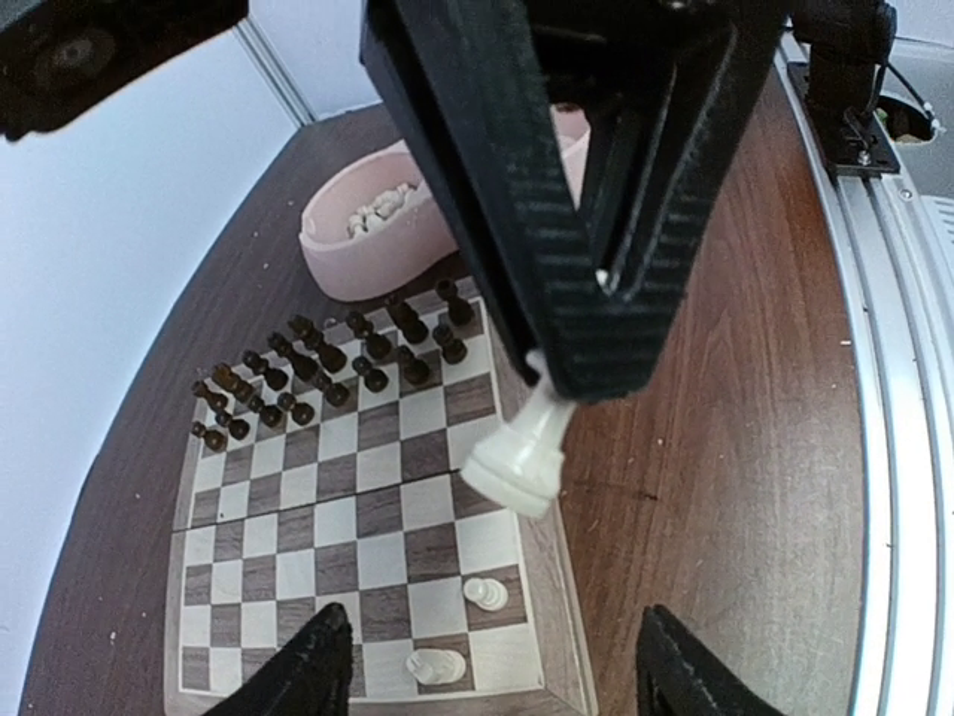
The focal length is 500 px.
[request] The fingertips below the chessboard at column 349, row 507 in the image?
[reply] Yep.
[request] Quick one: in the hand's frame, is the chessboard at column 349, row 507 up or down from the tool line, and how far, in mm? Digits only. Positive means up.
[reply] -102
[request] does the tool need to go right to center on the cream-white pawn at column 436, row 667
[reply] Nope.
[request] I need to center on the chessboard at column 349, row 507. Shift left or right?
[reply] left
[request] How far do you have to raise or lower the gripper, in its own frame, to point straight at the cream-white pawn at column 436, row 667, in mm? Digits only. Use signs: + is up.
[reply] -106
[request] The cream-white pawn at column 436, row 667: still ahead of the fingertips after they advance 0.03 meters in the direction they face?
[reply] Yep.
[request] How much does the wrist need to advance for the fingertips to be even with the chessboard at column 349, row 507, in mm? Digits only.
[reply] 160
